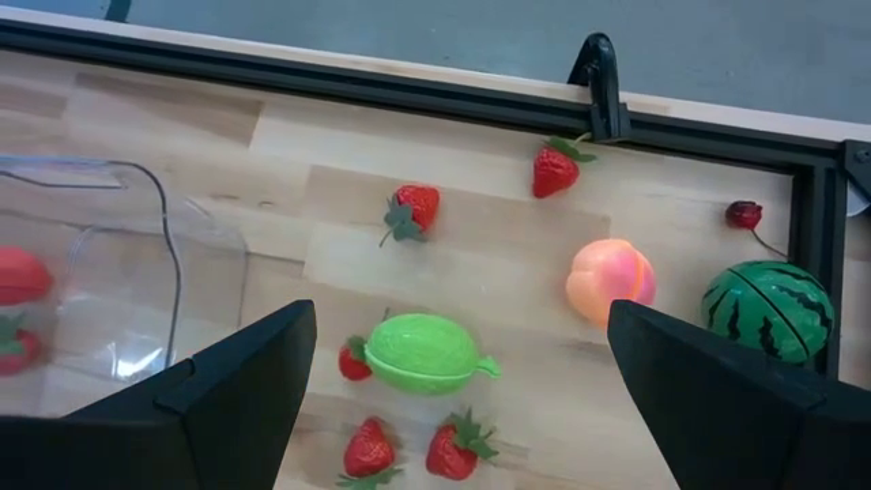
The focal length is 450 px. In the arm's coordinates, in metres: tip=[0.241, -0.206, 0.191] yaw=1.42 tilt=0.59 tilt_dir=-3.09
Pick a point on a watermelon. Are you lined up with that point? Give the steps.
Watermelon: at (766, 305)
Going straight down, the gripper lands at: (487, 333)
Error right in the image ≈ 0.152 m
Error up in the image ≈ 0.013 m
Image right, in the arm's axes = (cos(yaw), sin(yaw)) = (cos(1.42), sin(1.42)) = (0.150, 0.989)
Image up, in the arm's axes = (-sin(yaw), cos(yaw)) = (-0.989, 0.150)
Move = error right × image right + error up × image up = 0.152 × (0.150, 0.989) + 0.013 × (-0.989, 0.150) = (0.010, 0.152) m
Target = tip + move = (0.241, -0.206) + (0.010, 0.152) = (0.251, -0.054) m
Length of the move = √(0.010² + 0.152²) = 0.152 m
Lined up (within 0.02 m)? 0.152 ≥ 0.02, so no
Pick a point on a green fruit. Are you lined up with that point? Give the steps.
Green fruit: at (425, 360)
Going straight down, the gripper lands at: (487, 333)
Error right in the image ≈ -0.036 m
Error up in the image ≈ -0.017 m
Image right, in the arm's axes = (cos(yaw), sin(yaw)) = (cos(1.42), sin(1.42)) = (0.150, 0.989)
Image up, in the arm's axes = (-sin(yaw), cos(yaw)) = (-0.989, 0.150)
Move = error right × image right + error up × image up = -0.036 × (0.150, 0.989) + (-0.017) × (-0.989, 0.150) = (0.011, -0.038) m
Target = tip + move = (0.241, -0.206) + (0.011, -0.038) = (0.252, -0.244) m
Length of the move = √(0.011² + (-0.038)²) = 0.040 m
Lined up (within 0.02 m)? 0.040 ≥ 0.02, so no
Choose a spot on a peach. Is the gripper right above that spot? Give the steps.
Peach: at (613, 276)
Going straight down, the gripper lands at: (487, 333)
Error right in the image ≈ 0.075 m
Error up in the image ≈ 0.032 m
Image right, in the arm's axes = (cos(yaw), sin(yaw)) = (cos(1.42), sin(1.42)) = (0.150, 0.989)
Image up, in the arm's axes = (-sin(yaw), cos(yaw)) = (-0.989, 0.150)
Move = error right × image right + error up × image up = 0.075 × (0.150, 0.989) + 0.032 × (-0.989, 0.150) = (-0.020, 0.079) m
Target = tip + move = (0.241, -0.206) + (-0.020, 0.079) = (0.221, -0.127) m
Length of the move = √((-0.020)² + 0.079²) = 0.081 m
Lined up (within 0.02 m)? 0.081 ≥ 0.02, so no
